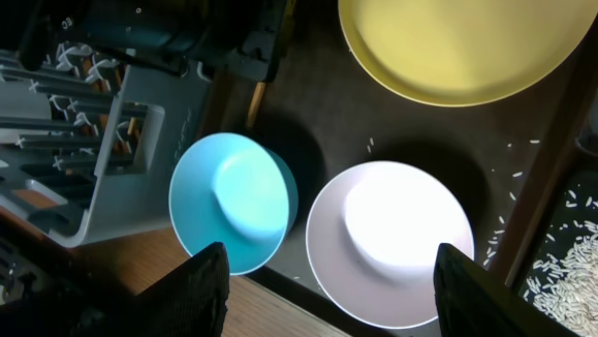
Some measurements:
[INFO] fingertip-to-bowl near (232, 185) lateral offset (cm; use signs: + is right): -9.5
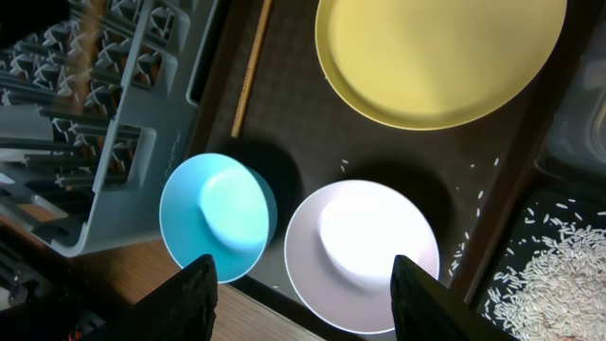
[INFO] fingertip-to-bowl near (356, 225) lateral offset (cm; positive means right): +4.9
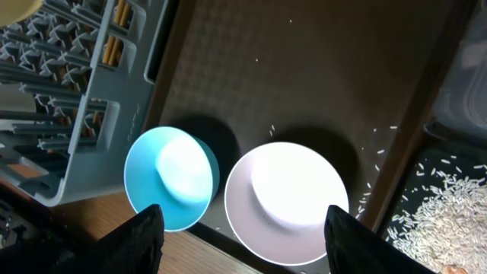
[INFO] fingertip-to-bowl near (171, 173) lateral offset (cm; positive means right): -9.4
